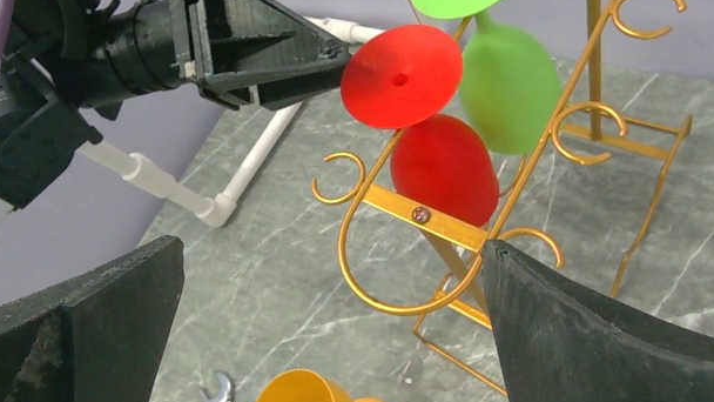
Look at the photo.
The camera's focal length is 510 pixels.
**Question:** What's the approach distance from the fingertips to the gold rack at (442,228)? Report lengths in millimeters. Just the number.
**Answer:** 65

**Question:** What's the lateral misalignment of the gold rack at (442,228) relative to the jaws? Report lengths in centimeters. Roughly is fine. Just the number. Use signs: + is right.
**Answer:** 5

